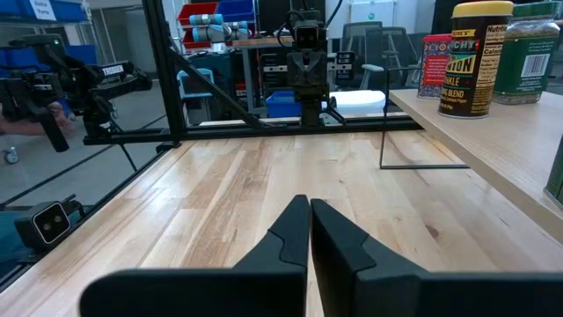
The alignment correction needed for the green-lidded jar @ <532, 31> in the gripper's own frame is 10.2 inches right and 3.1 inches up.
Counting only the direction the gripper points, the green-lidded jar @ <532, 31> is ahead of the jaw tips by 9.4 inches.
